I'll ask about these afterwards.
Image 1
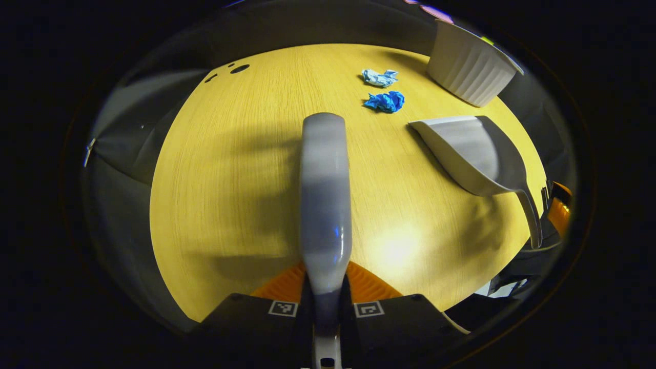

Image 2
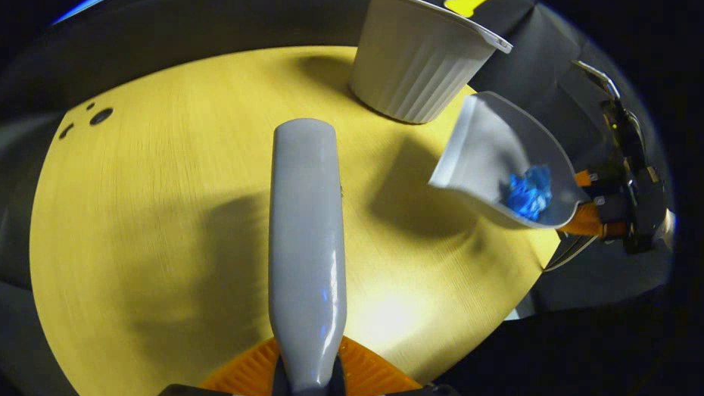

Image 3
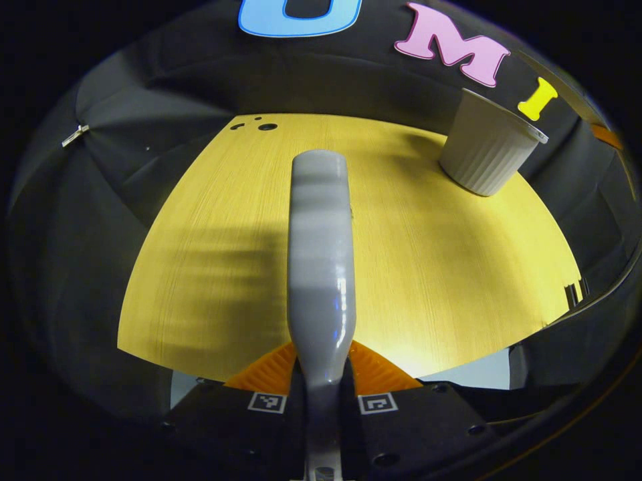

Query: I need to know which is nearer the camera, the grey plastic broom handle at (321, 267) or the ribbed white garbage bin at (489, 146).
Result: The grey plastic broom handle
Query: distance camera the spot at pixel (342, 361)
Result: Around 3.6 inches
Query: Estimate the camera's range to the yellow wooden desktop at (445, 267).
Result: Around 11.1 inches
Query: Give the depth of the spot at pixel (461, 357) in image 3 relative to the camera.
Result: Around 7.8 inches
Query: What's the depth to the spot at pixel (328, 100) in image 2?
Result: Around 12.9 inches
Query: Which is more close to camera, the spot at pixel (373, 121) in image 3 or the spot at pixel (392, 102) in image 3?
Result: The spot at pixel (392, 102) in image 3
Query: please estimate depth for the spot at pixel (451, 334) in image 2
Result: Around 8.2 inches
